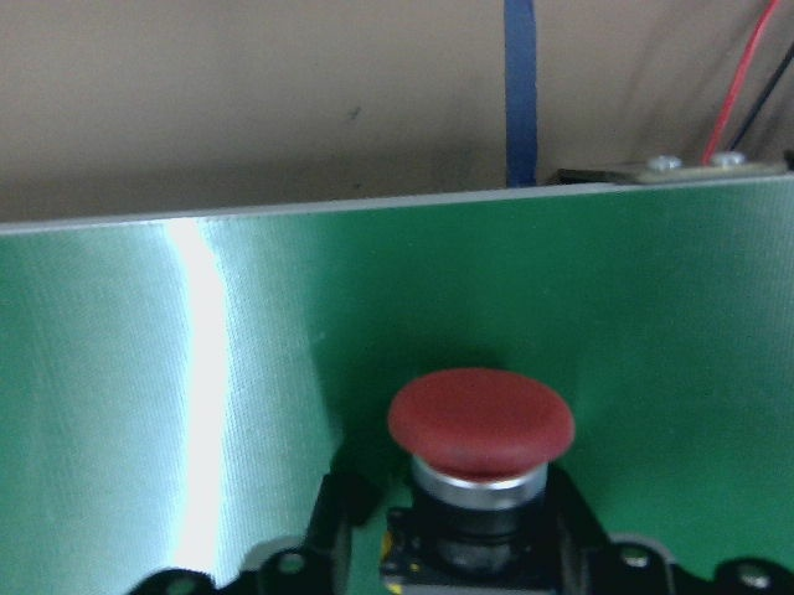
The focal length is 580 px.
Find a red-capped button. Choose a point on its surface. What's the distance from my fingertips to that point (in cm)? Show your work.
Where the fingertips would meet: at (441, 505), depth ≈ 16.0 cm
Red-capped button: at (480, 424), depth ≈ 11.7 cm
Ahead = object depth - fingertip depth = 11.7 - 16.0 = -4.3 cm
Right of the fingertips ≈ 0.5 cm
Down from the fingertips ≈ -3.2 cm
Straight-line distance = √(ahead² + right² + down²) = √((-4.3)² + 0.5² + (-3.2)²) = 5.4 cm
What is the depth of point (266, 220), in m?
0.133
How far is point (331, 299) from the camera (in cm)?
13.8
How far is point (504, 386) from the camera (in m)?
0.129
